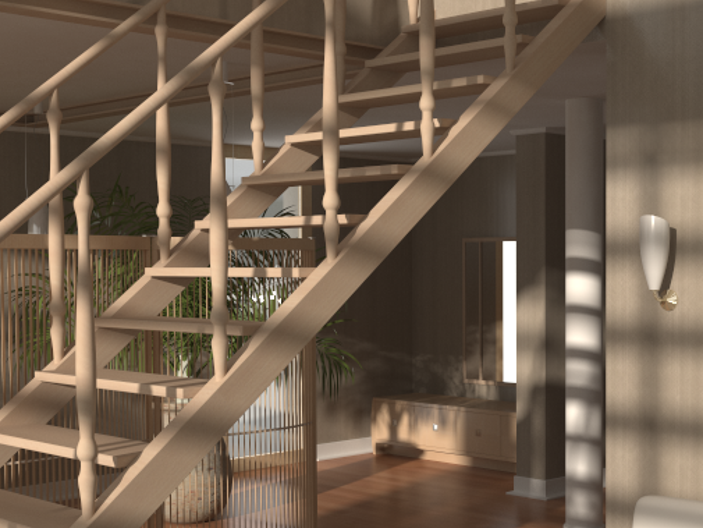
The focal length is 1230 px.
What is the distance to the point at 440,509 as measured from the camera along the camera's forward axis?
7638 millimetres

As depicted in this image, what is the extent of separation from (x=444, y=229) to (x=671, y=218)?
18.3ft

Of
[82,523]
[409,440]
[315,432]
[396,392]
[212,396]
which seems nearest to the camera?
[82,523]

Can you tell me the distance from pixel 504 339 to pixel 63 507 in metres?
6.29

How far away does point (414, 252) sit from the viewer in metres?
10.3

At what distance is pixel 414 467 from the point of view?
923 cm

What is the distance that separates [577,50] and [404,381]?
18.5 ft

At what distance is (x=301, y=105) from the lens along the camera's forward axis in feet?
22.5

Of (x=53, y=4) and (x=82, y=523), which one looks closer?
(x=82, y=523)

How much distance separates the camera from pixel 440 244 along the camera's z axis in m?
10.1

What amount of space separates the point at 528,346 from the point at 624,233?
133 inches

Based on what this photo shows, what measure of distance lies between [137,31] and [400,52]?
1.15 m

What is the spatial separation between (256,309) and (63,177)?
4.22m

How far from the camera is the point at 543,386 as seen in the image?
790 centimetres

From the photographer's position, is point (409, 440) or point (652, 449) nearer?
point (652, 449)

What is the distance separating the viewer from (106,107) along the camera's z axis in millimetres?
7392

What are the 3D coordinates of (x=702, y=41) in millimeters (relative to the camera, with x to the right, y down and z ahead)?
(1274, -812, 4421)

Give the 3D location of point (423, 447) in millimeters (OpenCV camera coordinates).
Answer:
(556, 1415, 9457)

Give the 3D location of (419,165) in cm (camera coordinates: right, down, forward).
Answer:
(23, -33, 413)

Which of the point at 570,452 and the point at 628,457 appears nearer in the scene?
the point at 628,457

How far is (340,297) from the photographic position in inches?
152

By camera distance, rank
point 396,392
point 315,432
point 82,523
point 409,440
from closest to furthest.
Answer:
point 82,523 < point 315,432 < point 409,440 < point 396,392

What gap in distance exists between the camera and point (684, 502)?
13.2 feet
